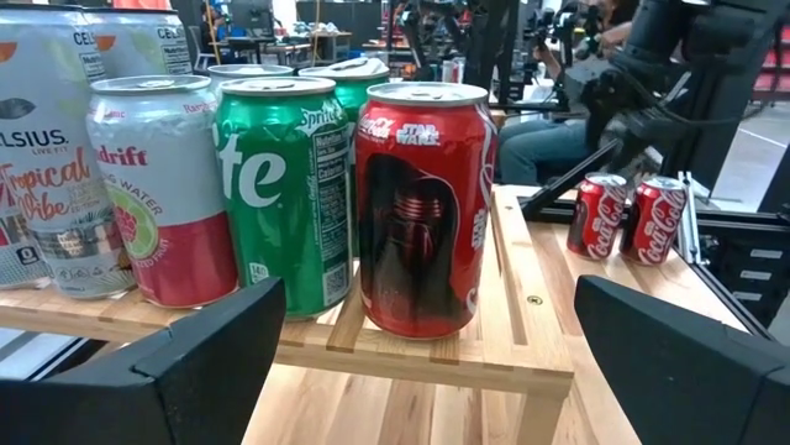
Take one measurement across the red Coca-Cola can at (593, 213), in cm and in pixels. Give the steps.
Actual size ≈ 6.0 cm
Opposite edges: (576, 209), (618, 221)
Size in pixels = √((618 - 576)² + (221 - 209)²) = 44 px
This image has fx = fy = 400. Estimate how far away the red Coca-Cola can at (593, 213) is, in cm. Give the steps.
Depth = focal length × actual size / size in pixels = 400 × 6.0 / 44 = 54.5 cm
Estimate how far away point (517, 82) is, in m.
2.236
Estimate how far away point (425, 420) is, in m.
0.361
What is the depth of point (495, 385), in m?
0.203
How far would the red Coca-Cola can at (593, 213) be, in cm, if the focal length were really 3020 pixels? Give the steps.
Depth = focal length × actual size / size in pixels = 3020 × 6.0 / 44 = 411.8 cm
